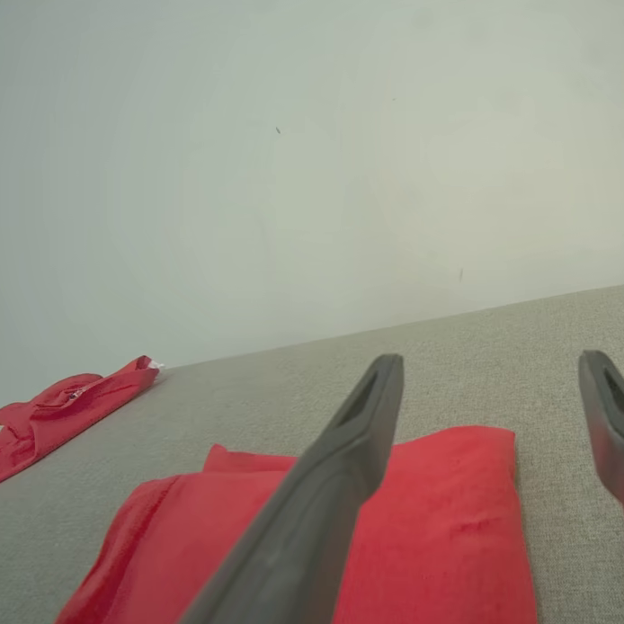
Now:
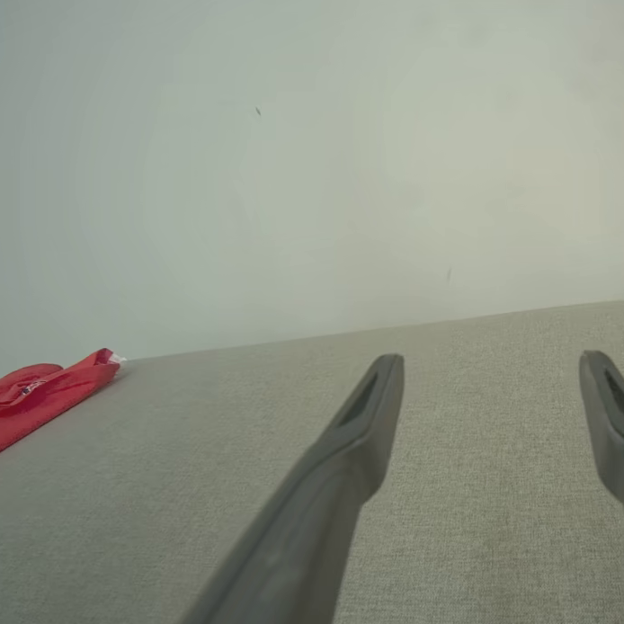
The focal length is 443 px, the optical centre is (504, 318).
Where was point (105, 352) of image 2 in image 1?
[144, 359]
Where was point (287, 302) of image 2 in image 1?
[310, 308]
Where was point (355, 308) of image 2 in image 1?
[375, 311]
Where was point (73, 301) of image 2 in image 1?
[108, 317]
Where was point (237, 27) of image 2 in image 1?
[258, 52]
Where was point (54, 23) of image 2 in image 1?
[87, 57]
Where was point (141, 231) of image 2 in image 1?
[172, 247]
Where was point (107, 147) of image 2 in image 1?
[139, 169]
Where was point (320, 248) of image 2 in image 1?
[340, 254]
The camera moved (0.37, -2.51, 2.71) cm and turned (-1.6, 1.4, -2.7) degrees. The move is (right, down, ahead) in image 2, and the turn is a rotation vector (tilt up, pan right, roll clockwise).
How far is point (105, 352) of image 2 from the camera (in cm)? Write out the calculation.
Match in image 1: (144, 359)
Lens distortion: too large to triangulate
Estimated depth ≈ 49.8 cm
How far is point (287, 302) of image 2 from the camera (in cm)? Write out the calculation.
Match in image 1: (310, 308)
Lens distortion: small
With the camera's turn undone = (310, 308) rotated by (1.6, -1.4, 2.7) degrees = (298, 286)
Shift in y = 286 − 302 = -16 px
Pixels from centre = 286 − 318 = -32 px
Depth = (focal length × move down − pixels from centre × move ahead) ÷ shift = (443 × (-2.51) − (-32) × 2.71) ÷ (-16) = (-1111.93 − (-86.72)) ÷ (-16) = -1025.21 ÷ (-16) = 64.1 cm
